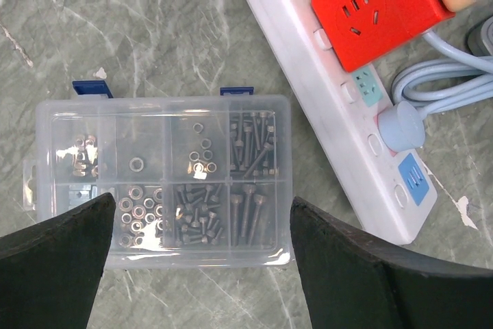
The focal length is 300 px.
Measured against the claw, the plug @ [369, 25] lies right.
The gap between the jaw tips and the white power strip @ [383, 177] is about fourteen centimetres.
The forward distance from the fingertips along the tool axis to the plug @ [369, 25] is eleven centimetres.
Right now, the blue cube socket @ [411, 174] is eighteen centimetres from the gripper tips.
